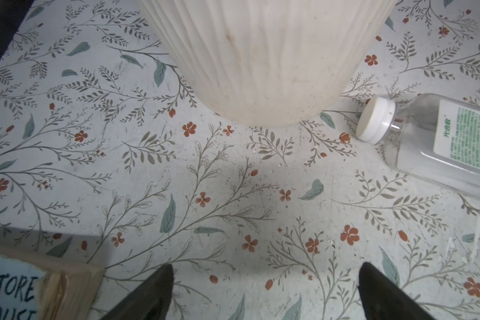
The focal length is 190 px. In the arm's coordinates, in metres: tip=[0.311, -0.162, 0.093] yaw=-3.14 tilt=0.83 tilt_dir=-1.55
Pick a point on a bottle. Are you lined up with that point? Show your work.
Bottle: pixel (464, 146)
Spot straight below the gripper: (266, 259)
Error right in the picture ≈ 0.163 m
Error up in the picture ≈ 0.082 m
Picture right, in the arm's axes = (cos(yaw), sin(yaw)) = (cos(-3.14), sin(-3.14)) = (-1.000, -0.002)
Picture up, in the arm's axes = (-sin(yaw), cos(yaw)) = (0.002, -1.000)
Move = error right × picture right + error up × picture up = 0.163 × (-1.000, -0.002) + 0.082 × (0.002, -1.000) = (-0.163, -0.082) m
New position = tip + move = (0.311, -0.162) + (-0.163, -0.082) = (0.148, -0.244) m
Distance to move = √((-0.163)² + (-0.082)²) = 0.182 m
Lined up (within 0.02 m)? 0.182 ≥ 0.02, so no
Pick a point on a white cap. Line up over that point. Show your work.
White cap: pixel (375, 122)
Spot straight below the gripper: (266, 259)
Error right in the picture ≈ 0.096 m
Error up in the picture ≈ 0.106 m
Picture right, in the arm's axes = (cos(yaw), sin(yaw)) = (cos(-3.14), sin(-3.14)) = (-1.000, -0.002)
Picture up, in the arm's axes = (-sin(yaw), cos(yaw)) = (0.002, -1.000)
Move = error right × picture right + error up × picture up = 0.096 × (-1.000, -0.002) + 0.106 × (0.002, -1.000) = (-0.096, -0.106) m
New position = tip + move = (0.311, -0.162) + (-0.096, -0.106) = (0.215, -0.268) m
Distance to move = √((-0.096)² + (-0.106)²) = 0.143 m
Lined up before moving (within 0.02 m)? 0.143 ≥ 0.02, so no
